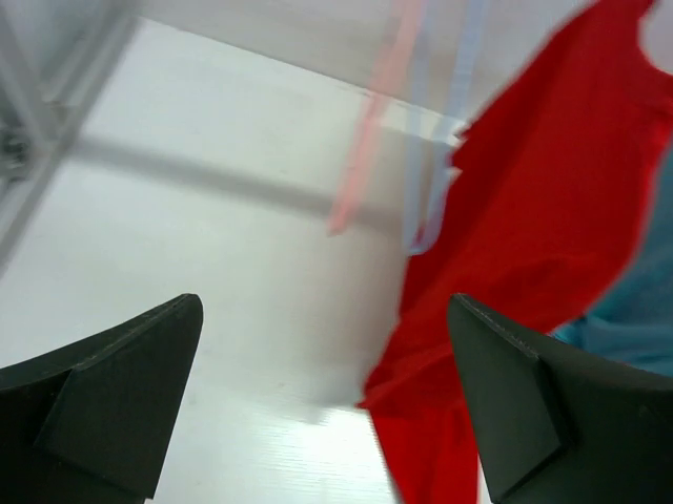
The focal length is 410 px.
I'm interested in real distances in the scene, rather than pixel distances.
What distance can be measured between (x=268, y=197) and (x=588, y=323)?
479 mm

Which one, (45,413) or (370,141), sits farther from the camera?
(370,141)

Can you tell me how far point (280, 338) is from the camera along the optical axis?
1.649 feet

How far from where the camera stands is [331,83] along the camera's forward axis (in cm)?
74.5

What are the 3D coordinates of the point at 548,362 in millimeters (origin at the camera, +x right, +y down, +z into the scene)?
(42, 21, 83)

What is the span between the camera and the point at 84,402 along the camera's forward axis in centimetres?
8.1

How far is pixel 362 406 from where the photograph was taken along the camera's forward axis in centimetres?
49.2

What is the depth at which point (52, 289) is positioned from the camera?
0.453m

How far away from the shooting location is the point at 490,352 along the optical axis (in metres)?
0.110

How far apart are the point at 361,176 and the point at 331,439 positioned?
0.393m

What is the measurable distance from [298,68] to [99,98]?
1.083ft

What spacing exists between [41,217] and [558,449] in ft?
1.889

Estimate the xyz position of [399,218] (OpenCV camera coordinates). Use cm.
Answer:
(9.4, -6.0, 64.6)

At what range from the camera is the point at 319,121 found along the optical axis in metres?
0.693

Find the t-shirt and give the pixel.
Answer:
(535,201)

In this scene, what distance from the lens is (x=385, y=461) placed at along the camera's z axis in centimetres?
47.1

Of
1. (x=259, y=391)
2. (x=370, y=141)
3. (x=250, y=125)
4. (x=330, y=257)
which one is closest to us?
(x=259, y=391)
